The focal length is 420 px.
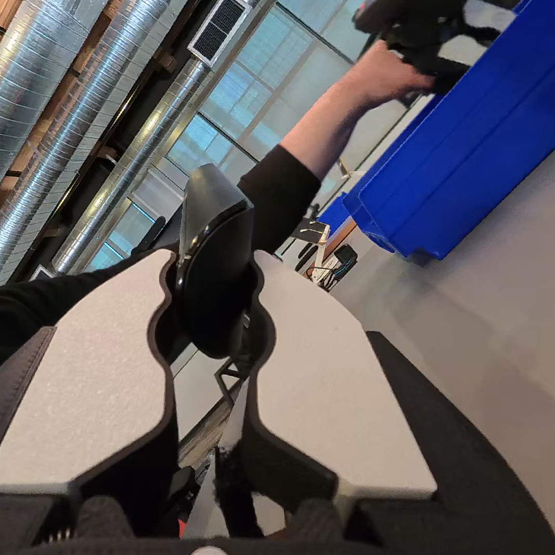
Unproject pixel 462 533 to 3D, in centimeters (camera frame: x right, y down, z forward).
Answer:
(2.4, 3.5, 6.2)

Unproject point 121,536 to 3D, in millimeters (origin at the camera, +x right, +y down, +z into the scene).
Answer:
(-21, 35, 52)

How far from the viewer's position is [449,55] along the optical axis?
0.46 meters

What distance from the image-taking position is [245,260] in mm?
112

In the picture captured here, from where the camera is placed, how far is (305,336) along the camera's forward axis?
0.09 metres

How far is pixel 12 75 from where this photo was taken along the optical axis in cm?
247.2

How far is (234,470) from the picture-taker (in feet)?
0.64

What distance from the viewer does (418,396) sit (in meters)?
0.08

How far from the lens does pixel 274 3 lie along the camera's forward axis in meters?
5.08

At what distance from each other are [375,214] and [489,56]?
155 millimetres

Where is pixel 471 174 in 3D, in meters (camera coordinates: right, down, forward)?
(0.167, -0.092, 0.414)

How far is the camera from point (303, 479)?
67mm

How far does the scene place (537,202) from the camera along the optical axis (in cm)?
35.7
